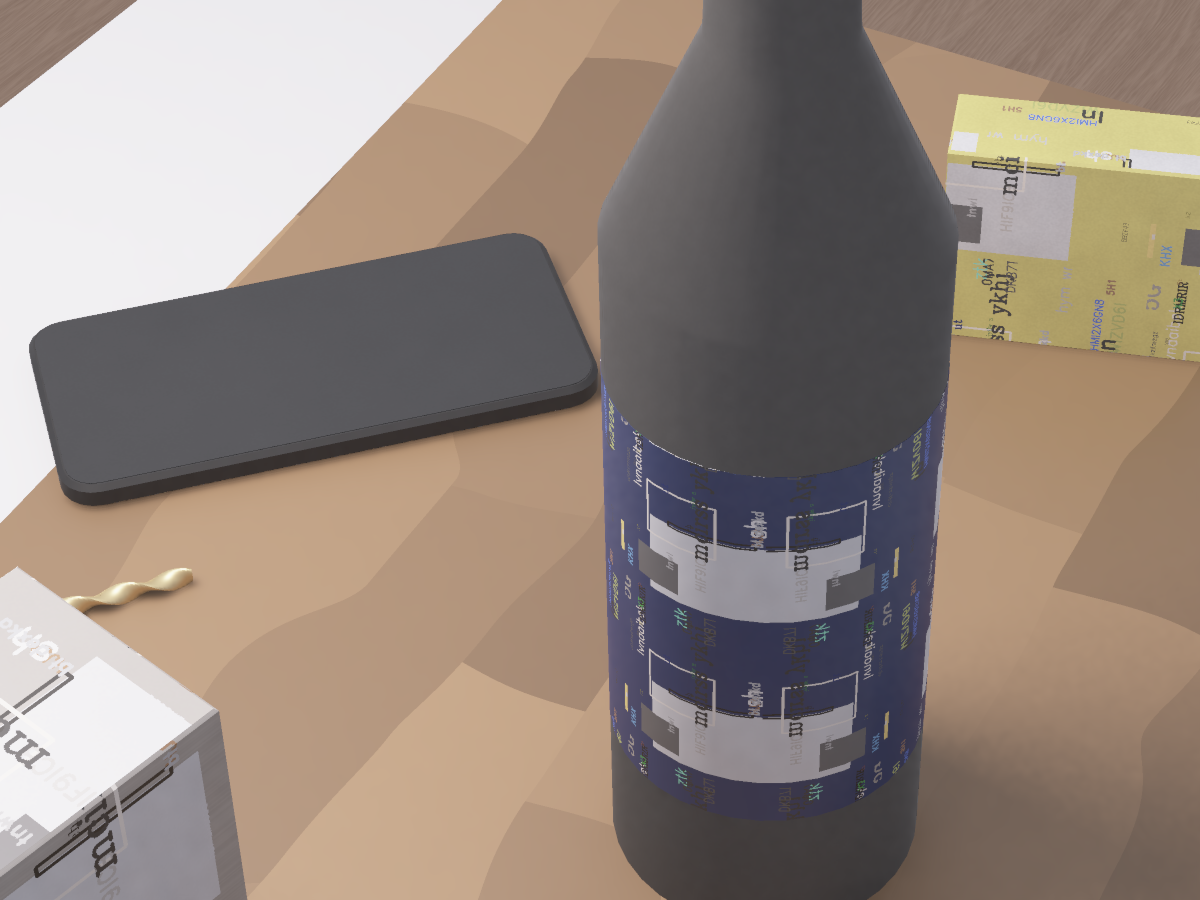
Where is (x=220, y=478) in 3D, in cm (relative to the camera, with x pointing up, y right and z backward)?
(-0.8, -10.6, -88.6)

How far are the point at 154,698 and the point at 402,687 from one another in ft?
0.546

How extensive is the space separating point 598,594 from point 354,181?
19.6 cm

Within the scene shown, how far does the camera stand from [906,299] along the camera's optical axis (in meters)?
0.649

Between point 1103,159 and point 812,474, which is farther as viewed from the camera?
point 1103,159

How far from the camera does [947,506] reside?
87.6 centimetres

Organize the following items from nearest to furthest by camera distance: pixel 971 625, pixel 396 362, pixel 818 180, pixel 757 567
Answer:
1. pixel 818 180
2. pixel 757 567
3. pixel 971 625
4. pixel 396 362

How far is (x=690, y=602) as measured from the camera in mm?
700

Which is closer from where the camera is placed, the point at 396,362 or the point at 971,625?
the point at 971,625

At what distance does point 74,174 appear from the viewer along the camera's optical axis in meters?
0.993

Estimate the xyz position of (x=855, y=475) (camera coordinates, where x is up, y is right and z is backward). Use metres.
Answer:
(-0.005, 0.054, -0.672)

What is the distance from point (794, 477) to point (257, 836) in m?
0.200

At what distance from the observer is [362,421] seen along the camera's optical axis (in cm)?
89.4

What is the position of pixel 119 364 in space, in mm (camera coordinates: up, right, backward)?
(24, -138, -914)

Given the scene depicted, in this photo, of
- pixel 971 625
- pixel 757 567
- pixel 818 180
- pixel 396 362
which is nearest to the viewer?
pixel 818 180

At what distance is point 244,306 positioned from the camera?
93.1cm

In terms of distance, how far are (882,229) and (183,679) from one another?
274 millimetres

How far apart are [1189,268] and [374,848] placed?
0.286m

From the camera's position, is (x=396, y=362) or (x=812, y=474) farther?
(x=396, y=362)

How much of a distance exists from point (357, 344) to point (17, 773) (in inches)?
11.20

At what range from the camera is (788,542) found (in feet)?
2.233

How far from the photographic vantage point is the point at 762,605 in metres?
0.694

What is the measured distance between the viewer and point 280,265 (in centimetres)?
95.8
